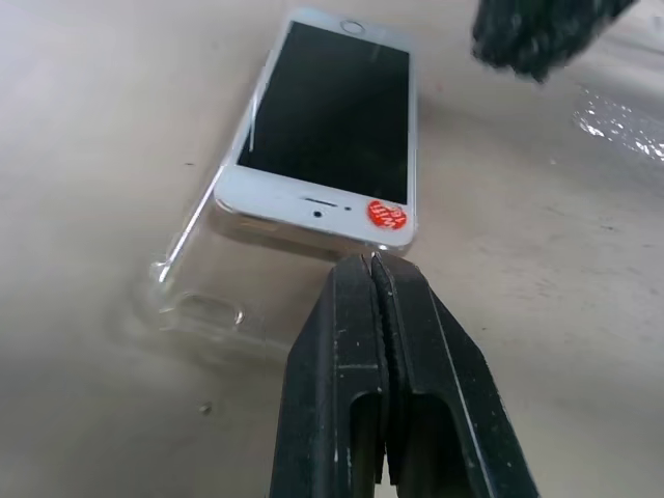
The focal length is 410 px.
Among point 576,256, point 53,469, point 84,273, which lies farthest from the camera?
point 576,256

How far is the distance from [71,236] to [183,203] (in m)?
0.030

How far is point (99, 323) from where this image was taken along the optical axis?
9.6 centimetres

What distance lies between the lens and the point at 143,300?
3.95 inches

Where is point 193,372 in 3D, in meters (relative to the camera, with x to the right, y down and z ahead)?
(-0.032, 0.028, 0.093)

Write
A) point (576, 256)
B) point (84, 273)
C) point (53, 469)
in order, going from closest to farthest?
point (53, 469) < point (84, 273) < point (576, 256)

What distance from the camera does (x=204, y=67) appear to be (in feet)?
0.520

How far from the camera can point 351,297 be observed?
73mm

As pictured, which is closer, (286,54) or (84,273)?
(84,273)

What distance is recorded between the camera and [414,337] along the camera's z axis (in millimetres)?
64

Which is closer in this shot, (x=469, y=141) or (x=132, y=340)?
(x=132, y=340)

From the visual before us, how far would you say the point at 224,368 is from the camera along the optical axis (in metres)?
0.094

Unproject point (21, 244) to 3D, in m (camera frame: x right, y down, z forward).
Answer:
(-0.079, -0.002, 0.103)

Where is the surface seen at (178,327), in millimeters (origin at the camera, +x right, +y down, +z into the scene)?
(-37, 19, 98)

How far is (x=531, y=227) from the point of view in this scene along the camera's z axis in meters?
0.141

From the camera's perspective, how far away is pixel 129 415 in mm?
85

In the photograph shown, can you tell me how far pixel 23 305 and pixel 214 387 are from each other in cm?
5.0

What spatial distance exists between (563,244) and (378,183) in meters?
0.070

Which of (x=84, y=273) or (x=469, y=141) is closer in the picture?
(x=84, y=273)

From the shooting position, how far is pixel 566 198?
0.505 feet

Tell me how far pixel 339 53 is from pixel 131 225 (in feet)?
0.339

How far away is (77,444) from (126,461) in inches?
0.41

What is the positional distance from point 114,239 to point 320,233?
55mm
